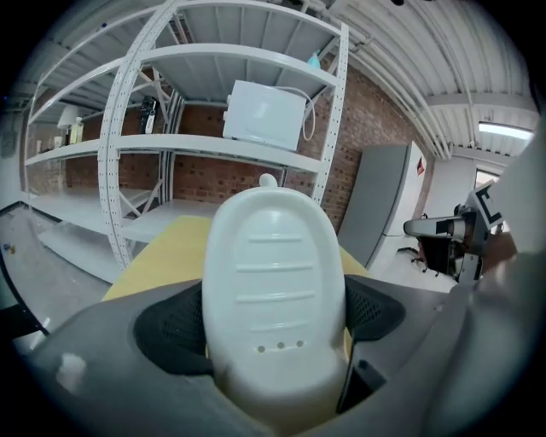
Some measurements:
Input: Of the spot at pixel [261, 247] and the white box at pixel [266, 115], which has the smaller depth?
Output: Measured from the camera, the closer of the spot at pixel [261, 247] and the white box at pixel [266, 115] is the spot at pixel [261, 247].
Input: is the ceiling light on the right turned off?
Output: no, it's lit up.
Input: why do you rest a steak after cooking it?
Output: so it keeps its juices
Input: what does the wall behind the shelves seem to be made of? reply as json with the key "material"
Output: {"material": "brick"}
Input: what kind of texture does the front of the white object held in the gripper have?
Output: it has a row of raised horizontal ridges with a few small holes below them.
